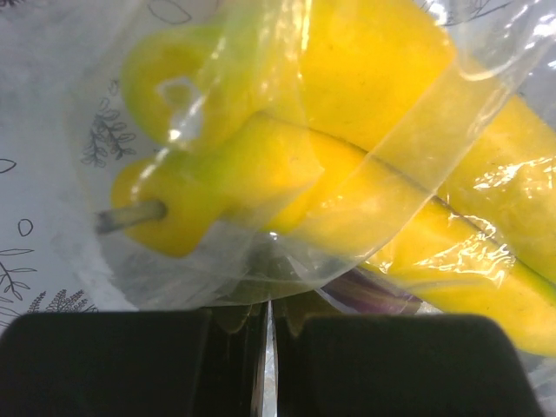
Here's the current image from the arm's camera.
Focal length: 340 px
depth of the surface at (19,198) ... 9.1 centimeters
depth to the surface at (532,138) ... 10.7 centimeters
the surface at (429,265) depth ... 11.7 centimeters
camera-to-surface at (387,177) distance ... 10.7 centimeters
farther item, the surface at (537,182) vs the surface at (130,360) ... The surface at (537,182)
